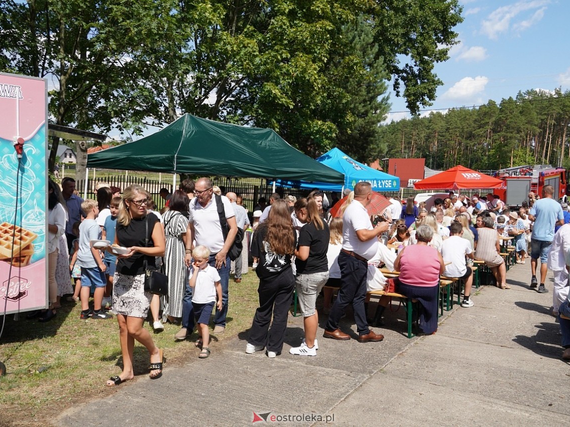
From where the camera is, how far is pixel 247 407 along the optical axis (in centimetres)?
401

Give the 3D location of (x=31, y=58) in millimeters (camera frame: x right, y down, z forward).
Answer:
(-7591, -4635, 14934)

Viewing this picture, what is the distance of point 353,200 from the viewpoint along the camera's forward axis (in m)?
5.79

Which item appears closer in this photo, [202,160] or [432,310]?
[432,310]

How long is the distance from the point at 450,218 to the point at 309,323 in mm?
6987

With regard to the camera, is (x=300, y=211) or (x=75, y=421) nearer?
(x=75, y=421)

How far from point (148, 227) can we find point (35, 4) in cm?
1274

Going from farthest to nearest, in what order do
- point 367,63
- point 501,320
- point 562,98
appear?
point 562,98 → point 367,63 → point 501,320

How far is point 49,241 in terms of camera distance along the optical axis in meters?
5.98

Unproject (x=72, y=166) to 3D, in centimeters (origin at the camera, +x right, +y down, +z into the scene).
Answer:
(-2273, -500, 5327)

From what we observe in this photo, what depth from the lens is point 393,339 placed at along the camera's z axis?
20.0 ft

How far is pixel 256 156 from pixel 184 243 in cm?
443

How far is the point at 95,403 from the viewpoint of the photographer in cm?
402

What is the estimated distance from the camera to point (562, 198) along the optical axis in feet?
81.6

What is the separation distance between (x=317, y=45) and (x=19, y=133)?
1407 cm

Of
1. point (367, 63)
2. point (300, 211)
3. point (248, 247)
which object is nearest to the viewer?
point (300, 211)

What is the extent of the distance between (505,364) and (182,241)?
398cm

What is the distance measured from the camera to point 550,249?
762cm

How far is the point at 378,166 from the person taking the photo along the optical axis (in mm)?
28902

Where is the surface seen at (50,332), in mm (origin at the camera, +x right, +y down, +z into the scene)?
(-2759, 1403, 5864)

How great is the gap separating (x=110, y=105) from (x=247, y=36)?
5.53m

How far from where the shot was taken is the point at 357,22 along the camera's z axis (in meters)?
22.1

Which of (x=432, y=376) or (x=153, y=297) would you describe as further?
(x=153, y=297)
